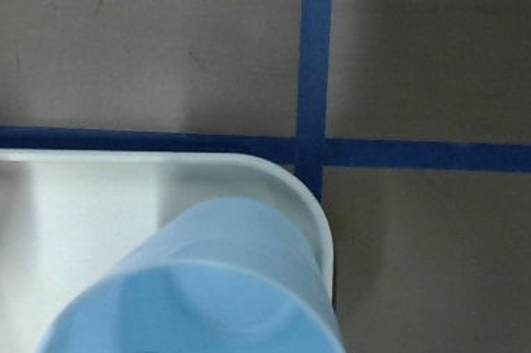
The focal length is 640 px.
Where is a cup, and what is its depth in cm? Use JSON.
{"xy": [223, 296], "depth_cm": 23.2}
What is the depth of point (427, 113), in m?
0.22
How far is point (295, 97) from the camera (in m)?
0.22
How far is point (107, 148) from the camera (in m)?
0.22
